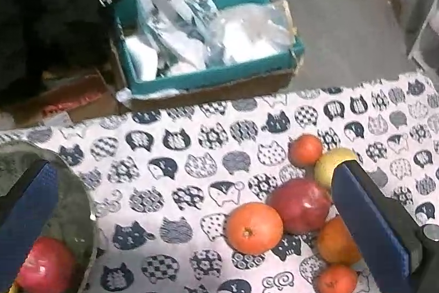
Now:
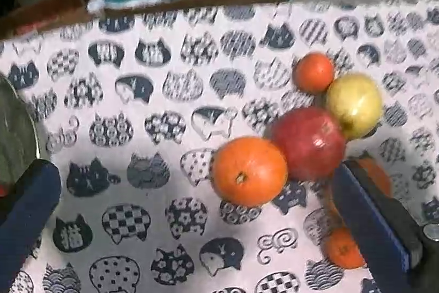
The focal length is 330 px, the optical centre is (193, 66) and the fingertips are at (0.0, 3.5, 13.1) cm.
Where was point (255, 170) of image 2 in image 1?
[258, 225]
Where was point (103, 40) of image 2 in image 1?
[136, 130]
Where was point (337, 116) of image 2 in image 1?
[323, 184]
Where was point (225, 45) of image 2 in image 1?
[234, 132]
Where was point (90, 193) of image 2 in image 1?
[132, 247]
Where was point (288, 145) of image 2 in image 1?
[284, 207]
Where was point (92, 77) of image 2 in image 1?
[130, 159]
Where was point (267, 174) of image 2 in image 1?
[267, 228]
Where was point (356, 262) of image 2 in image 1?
[343, 292]
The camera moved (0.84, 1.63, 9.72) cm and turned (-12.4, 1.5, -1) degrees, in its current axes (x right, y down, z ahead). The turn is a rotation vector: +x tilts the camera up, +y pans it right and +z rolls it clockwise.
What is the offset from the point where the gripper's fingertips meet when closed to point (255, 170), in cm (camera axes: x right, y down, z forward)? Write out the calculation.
In image 1: (258, 225)
Lens distortion: too large to triangulate
Depth by eye ≈ 25.1 cm
Right of the camera ≈ 4.9 cm
Down from the camera ≈ 8.3 cm
Offset = (right, down, depth) - fingertips = (4.9, 8.3, 25.1) - (0.0, 3.5, 13.1) = (4.9, 4.8, 12.0) cm
Is that point where the fingertips would close? no
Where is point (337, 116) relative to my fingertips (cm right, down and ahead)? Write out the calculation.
In image 1: (323, 184)
Lens distortion: too large to triangulate
Depth by eye ≈ 30.2 cm
Right of the camera ≈ 14.3 cm
Down from the camera ≈ 4.9 cm
Offset = (right, down, depth) - fingertips = (14.3, 4.9, 30.2) - (0.0, 3.5, 13.1) = (14.3, 1.4, 17.1) cm
Is that point where the fingertips would close? no
